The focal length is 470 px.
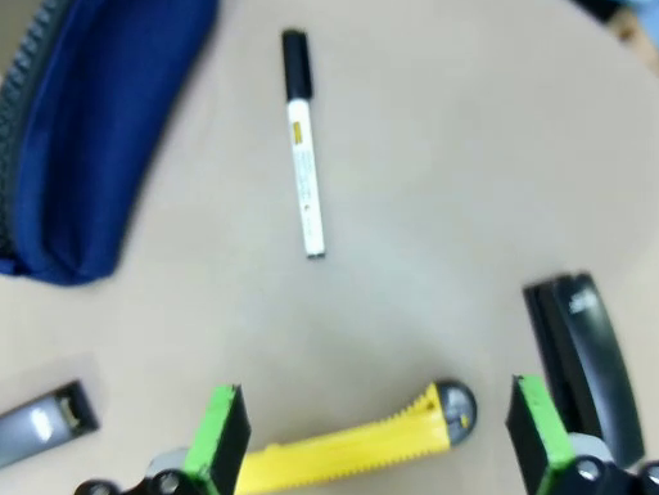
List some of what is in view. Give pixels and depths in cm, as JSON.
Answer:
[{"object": "black stapler", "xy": [16, 435], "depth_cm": 21.6}, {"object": "black marker", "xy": [301, 142], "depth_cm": 25.3}, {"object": "yellow utility knife", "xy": [350, 449], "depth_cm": 22.9}]

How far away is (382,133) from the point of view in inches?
10.26

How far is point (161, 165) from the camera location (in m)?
0.254

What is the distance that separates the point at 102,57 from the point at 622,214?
31.5 centimetres

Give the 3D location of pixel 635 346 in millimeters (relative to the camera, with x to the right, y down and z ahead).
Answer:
(196, 61, 250)

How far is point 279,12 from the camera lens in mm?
269

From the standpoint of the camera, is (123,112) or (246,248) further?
(246,248)

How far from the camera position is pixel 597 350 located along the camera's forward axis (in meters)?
0.211

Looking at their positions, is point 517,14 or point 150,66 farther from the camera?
point 517,14

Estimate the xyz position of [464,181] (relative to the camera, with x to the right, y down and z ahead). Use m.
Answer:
(0.077, -0.038, 0.258)

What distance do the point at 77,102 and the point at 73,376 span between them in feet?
0.502

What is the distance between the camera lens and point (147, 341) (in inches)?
9.54

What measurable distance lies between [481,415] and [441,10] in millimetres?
253

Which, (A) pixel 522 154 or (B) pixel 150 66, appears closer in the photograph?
(B) pixel 150 66

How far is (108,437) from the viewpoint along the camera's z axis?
23.5cm

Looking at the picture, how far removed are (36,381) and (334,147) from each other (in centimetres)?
22.7

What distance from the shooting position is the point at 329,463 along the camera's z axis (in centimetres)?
22.8

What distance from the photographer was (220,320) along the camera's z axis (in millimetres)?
245
